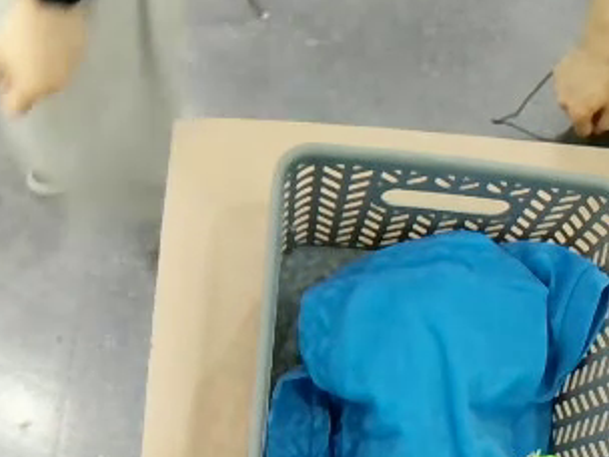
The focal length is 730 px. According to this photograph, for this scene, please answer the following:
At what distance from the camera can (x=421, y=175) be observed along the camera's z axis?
43.2 centimetres

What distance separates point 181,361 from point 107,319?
906 mm

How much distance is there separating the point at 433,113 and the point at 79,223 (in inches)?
31.67

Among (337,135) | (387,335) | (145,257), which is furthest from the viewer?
(145,257)

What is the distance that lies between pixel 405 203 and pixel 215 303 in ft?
0.495

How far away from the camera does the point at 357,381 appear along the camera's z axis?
0.403 metres

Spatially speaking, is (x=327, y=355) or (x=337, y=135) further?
(x=337, y=135)

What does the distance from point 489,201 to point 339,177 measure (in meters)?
0.098

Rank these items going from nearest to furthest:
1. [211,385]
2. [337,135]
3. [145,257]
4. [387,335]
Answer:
[387,335], [211,385], [337,135], [145,257]

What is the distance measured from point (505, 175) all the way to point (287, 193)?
132mm

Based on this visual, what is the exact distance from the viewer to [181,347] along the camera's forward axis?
491 millimetres

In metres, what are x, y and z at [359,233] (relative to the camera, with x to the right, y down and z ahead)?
(0.038, 0.003, 0.501)

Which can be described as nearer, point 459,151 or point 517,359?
point 517,359

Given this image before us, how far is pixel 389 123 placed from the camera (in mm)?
1577

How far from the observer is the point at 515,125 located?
1.612 meters

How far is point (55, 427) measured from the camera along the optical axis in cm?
124.7

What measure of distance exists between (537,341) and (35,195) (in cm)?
122.8

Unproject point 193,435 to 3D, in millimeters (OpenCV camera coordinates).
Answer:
(-74, 138, 468)

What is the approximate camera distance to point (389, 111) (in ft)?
5.218

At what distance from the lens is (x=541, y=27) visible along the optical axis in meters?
1.745

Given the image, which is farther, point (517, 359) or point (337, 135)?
point (337, 135)

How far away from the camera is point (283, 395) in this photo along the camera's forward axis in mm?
459

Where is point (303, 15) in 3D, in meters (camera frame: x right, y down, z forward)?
(-0.001, -0.508, 1.684)
